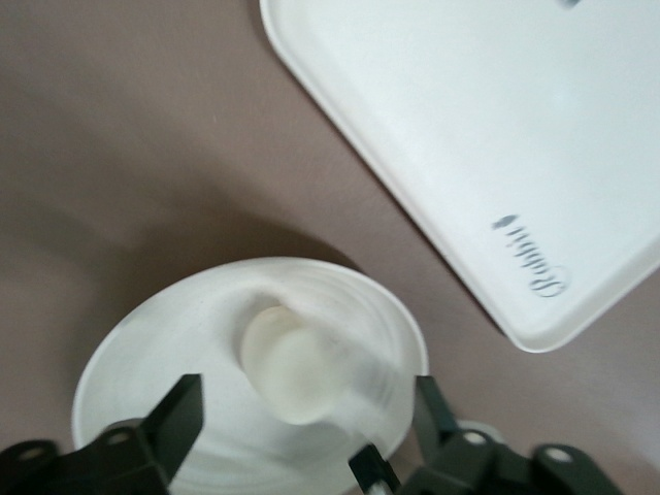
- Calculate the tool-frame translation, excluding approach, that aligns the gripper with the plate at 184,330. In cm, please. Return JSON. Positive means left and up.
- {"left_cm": 7.0, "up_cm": 1.6}
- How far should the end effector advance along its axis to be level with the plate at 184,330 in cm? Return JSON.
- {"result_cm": 5.1}
